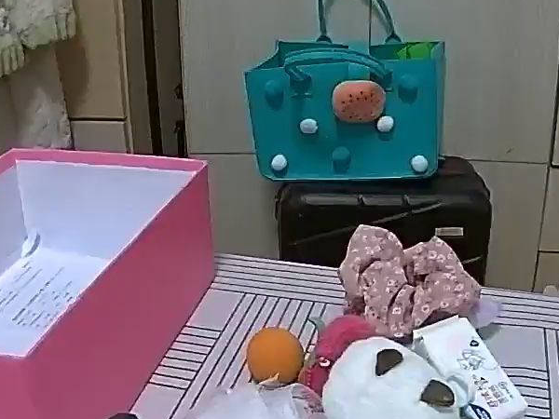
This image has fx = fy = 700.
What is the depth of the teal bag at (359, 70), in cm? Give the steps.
Physical span: about 30.1 cm
Edge pixels: (249, 70), (443, 70)
Span in the image = 443 - 249 = 194 px
Depth = focal length * physical span / span in the image = 700 * 30.1 / 194 = 108.6 cm
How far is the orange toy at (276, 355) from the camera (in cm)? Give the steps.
Physical span: about 3.9 cm
Edge pixels: (246, 355), (303, 355)
Span in the image = 303 - 246 = 57 px
Depth = focal length * physical span / span in the image = 700 * 3.9 / 57 = 47.9 cm
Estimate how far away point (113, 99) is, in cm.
137.8
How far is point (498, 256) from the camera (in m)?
1.404
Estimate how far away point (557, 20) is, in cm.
117.1
